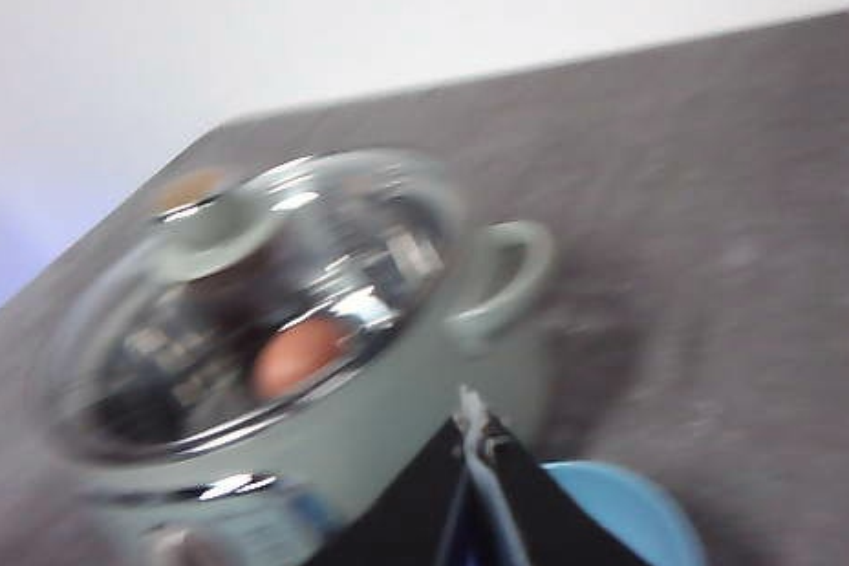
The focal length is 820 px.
Measured from the gripper's fingertips, the closer of the lid near x=224, y=323 and the brown egg near x=299, y=358 is the brown egg.
With respect to the plate near x=652, y=526, the lid near x=224, y=323 is positioned to the left in the frame.
Considering only the image's vertical axis, the way the brown egg near x=299, y=358 lies from the plate near x=652, y=526 is up.
toward the lid near x=224, y=323, the camera-relative depth direction for the plate near x=652, y=526: farther
